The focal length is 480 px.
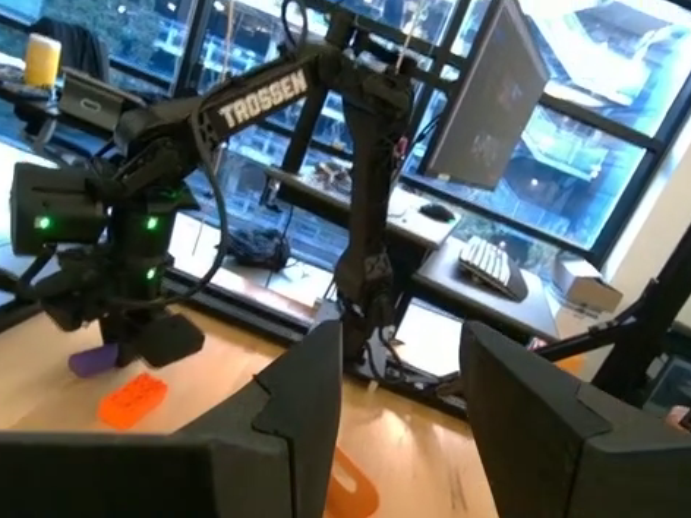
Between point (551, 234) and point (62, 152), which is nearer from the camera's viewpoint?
point (62, 152)

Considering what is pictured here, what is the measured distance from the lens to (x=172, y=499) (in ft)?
0.118

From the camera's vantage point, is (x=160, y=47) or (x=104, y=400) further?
(x=160, y=47)

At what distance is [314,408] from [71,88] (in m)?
2.157

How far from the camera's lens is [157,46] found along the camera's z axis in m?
3.357

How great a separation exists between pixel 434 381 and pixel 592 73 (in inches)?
121.57

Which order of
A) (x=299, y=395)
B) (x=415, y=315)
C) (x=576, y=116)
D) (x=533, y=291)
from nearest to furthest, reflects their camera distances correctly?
(x=299, y=395)
(x=415, y=315)
(x=533, y=291)
(x=576, y=116)

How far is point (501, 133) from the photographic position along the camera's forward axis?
47.40 inches

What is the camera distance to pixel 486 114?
107.0 centimetres

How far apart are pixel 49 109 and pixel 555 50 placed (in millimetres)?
2887

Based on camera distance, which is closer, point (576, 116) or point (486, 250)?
point (486, 250)

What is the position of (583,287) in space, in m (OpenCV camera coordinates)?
(1.492, 0.180, 2.925)

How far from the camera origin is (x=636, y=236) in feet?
9.413

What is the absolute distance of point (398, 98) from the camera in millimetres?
556

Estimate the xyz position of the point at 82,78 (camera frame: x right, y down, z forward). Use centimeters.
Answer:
(-100.5, -69.2, 182.3)

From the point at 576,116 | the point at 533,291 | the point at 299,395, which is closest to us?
the point at 299,395

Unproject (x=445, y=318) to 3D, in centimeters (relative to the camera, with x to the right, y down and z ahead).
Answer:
(22.6, 13.4, 106.2)

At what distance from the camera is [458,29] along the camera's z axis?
3216 millimetres

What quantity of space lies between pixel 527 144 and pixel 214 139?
313.6 cm

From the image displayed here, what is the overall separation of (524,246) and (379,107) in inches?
121.26

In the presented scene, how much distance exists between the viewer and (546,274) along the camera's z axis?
3.393 m

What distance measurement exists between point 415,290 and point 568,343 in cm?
46.7

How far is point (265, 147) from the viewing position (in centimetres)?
336.4
